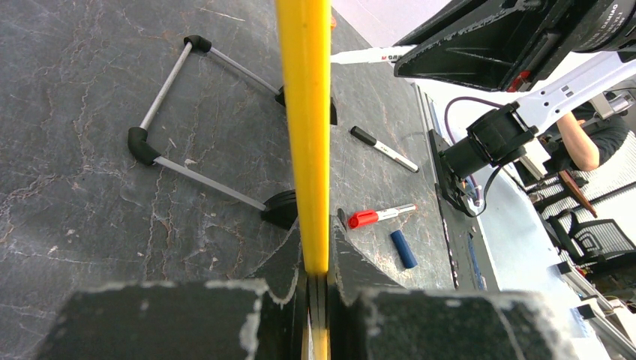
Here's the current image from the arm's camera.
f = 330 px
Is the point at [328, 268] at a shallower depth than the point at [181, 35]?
Yes.
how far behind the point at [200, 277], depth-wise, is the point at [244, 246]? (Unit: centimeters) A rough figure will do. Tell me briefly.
3 centimetres farther.
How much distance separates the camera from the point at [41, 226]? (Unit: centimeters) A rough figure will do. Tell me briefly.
Looks like 15 centimetres.
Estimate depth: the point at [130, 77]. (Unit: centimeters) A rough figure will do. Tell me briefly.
Roughly 23 centimetres from the viewpoint.
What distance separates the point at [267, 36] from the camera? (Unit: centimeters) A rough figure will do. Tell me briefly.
It's about 40 centimetres away.
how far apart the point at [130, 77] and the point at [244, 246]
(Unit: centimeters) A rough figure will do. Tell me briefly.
My estimate is 14 centimetres.
